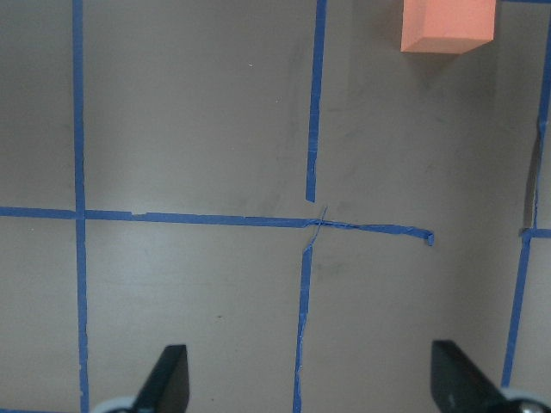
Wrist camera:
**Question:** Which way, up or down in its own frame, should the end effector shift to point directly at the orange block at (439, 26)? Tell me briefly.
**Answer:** It's up.

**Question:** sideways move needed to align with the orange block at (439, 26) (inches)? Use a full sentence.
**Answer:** The side-to-side move that centers the gripper on the orange block at (439, 26) is 5.0 inches right.

